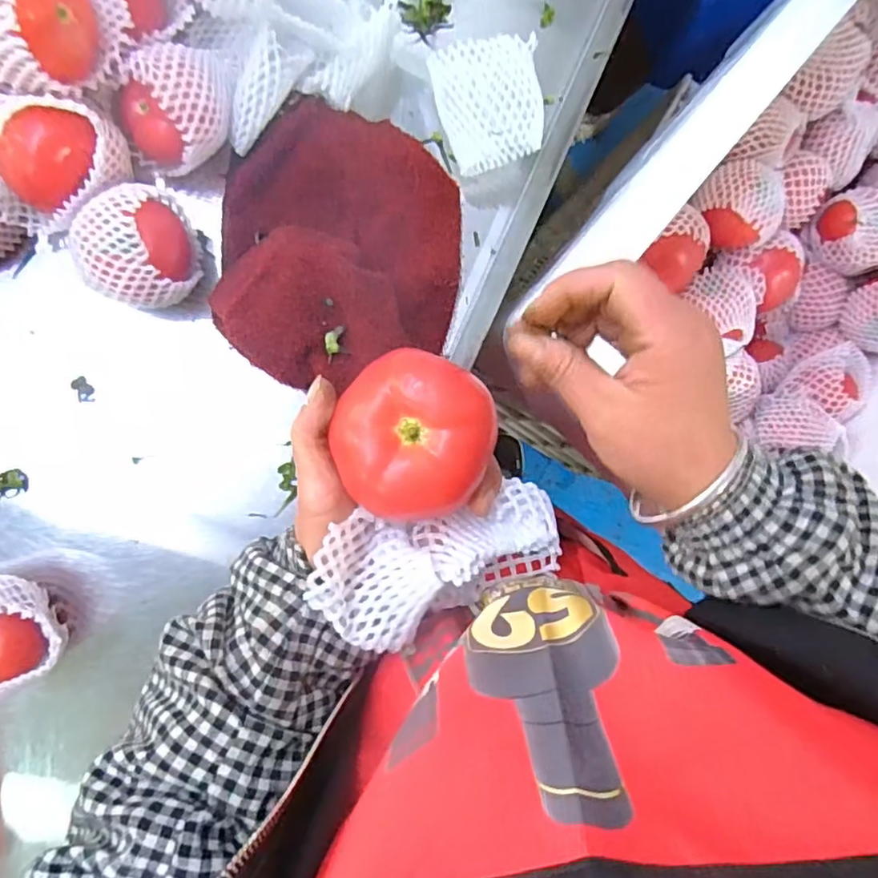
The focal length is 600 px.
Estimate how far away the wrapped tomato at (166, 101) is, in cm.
40.3
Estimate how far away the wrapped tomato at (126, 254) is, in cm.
40.3
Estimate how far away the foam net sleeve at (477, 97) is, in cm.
44.4
